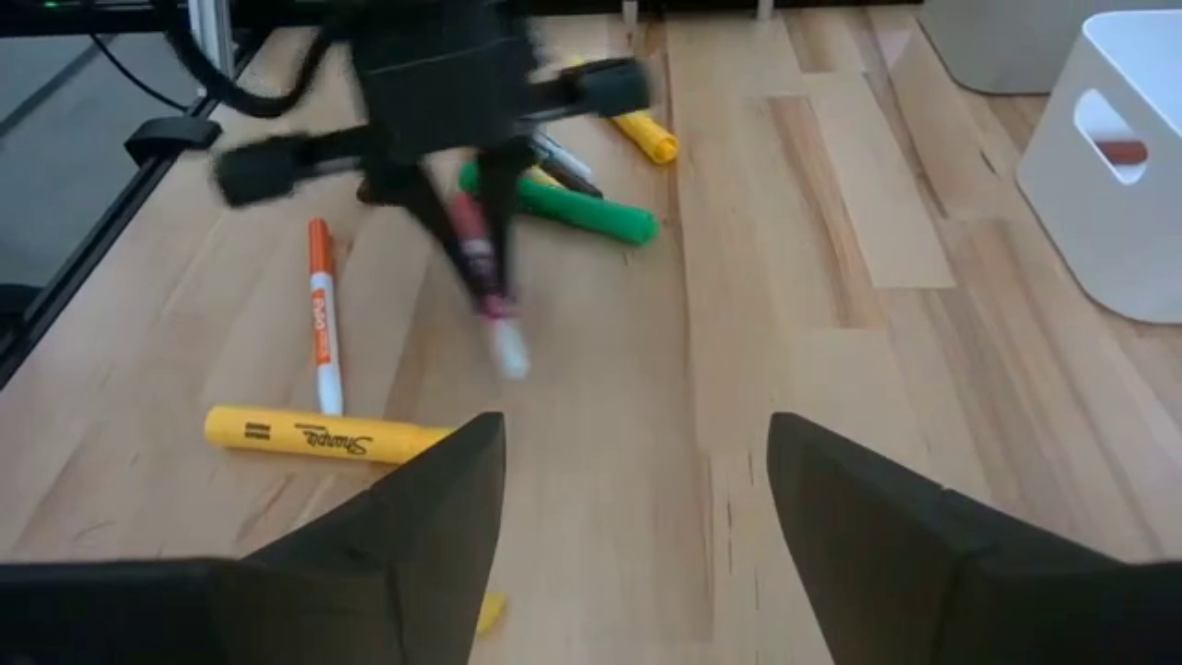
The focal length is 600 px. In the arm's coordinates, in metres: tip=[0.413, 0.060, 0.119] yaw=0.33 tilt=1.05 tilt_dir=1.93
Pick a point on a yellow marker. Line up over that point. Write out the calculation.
Yellow marker: at (325, 438)
Spot straight below the gripper: (638, 627)
Offset right in the image ≈ -0.125 m
Offset up in the image ≈ 0.070 m
Image right, in the arm's axes = (cos(yaw), sin(yaw)) = (cos(0.33), sin(0.33)) = (0.946, 0.324)
Image up, in the arm's axes = (-sin(yaw), cos(yaw)) = (-0.324, 0.946)
Move = offset right * image right + offset up * image up = -0.125 * (0.946, 0.324) + 0.070 * (-0.324, 0.946) = (-0.141, 0.026) m
Goal = tip + move = (0.413, 0.060) + (-0.141, 0.026) = (0.272, 0.086) m
Length of the move = sqrt((-0.141)^2 + 0.026^2) = 0.143 m
Lined up before the move (within 0.02 m)? 0.143 >= 0.02, so no
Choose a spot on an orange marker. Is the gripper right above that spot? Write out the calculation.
Orange marker: at (322, 316)
Spot straight below the gripper: (638, 627)
Offset right in the image ≈ -0.148 m
Offset up in the image ≈ 0.141 m
Image right, in the arm's axes = (cos(yaw), sin(yaw)) = (cos(0.33), sin(0.33)) = (0.946, 0.324)
Image up, in the arm's axes = (-sin(yaw), cos(yaw)) = (-0.324, 0.946)
Move = offset right * image right + offset up * image up = -0.148 * (0.946, 0.324) + 0.141 * (-0.324, 0.946) = (-0.186, 0.085) m
Goal = tip + move = (0.413, 0.060) + (-0.186, 0.085) = (0.227, 0.145) m
Length of the move = sqrt((-0.186)^2 + 0.085^2) = 0.205 m
Lined up (within 0.02 m)? 0.205 >= 0.02, so no
